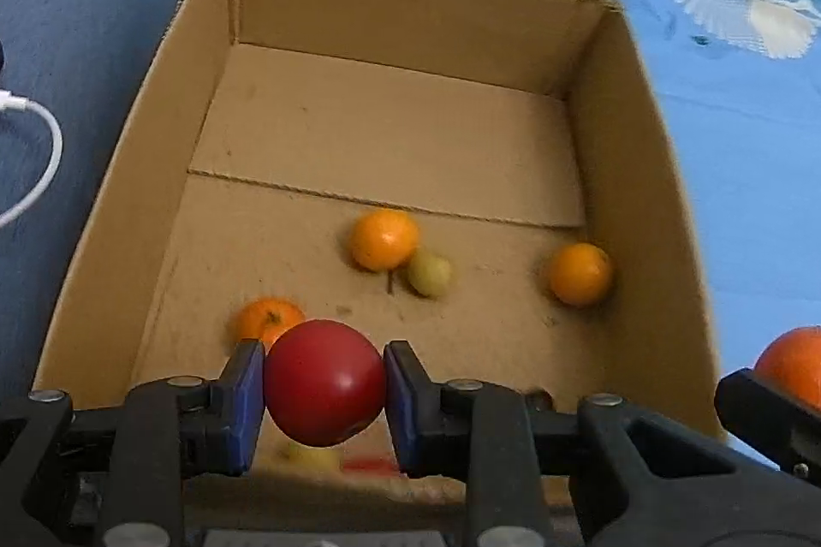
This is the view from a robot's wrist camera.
Operator: Is the red round fruit located at (323, 376) too wide for the jaws at an opening of 40 mm?
Robot: nope
Operator: Looking from the red round fruit located at (323, 376) in the image, is the cardboard box located at (318, 82) up or down?
Robot: up
Operator: Moving the red round fruit located at (323, 376) so it sits at the cardboard box located at (318, 82): farther from the camera, or closer to the camera?
Robot: farther
